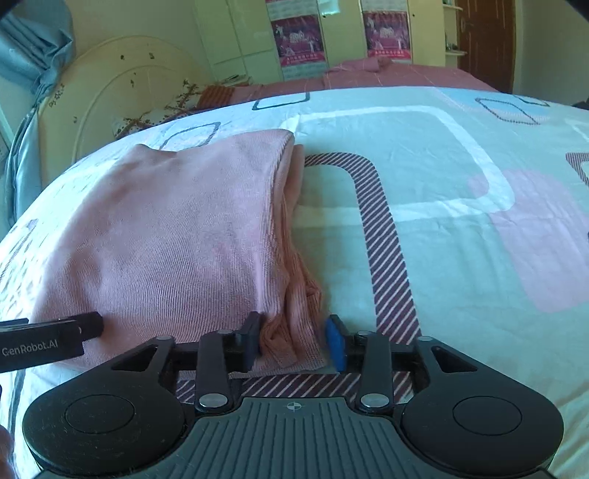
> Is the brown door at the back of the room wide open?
No, the brown door looks closed.
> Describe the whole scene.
A folded pink ribbed garment lies on a bed covered with a light blue-green patterned sheet, with black gripper fingers in the foreground. Behind it are a cream headboard, a bluish curtain on the left, and pale cabinets with pink pictures on them. A brown door stands at the back right.
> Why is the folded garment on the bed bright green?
The folded garment isn't green; it is a dusty pink.
> How far off is the cream headboard at pixel (122,92) from the point at pixel (165,240)? (Unit: centimeters) Round it.
128 centimeters or so.
> So how far away from us is the cream headboard at pixel (122,92) in this picture? (Unit: centimeters) Round it.
The camera is 93 centimeters from the cream headboard at pixel (122,92).
